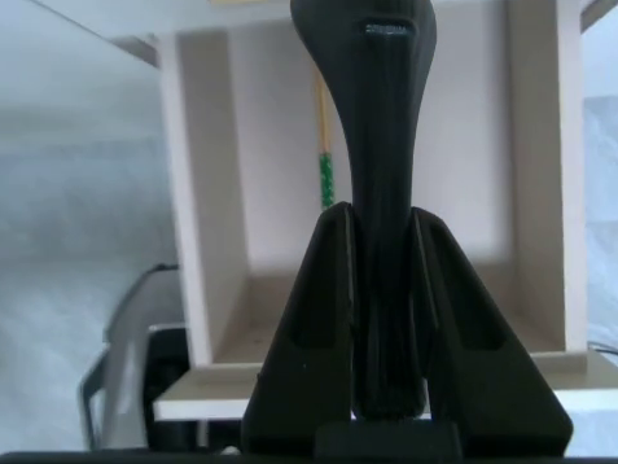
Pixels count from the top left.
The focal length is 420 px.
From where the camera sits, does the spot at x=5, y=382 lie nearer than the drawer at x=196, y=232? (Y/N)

N

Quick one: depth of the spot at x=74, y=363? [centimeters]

about 107.4 centimeters

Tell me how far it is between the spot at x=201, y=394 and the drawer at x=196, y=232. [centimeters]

about 14.2 centimeters

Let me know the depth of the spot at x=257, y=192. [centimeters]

about 52.4 centimeters

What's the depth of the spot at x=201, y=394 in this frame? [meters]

about 0.377 meters

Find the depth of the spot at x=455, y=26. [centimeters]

about 46.4 centimeters

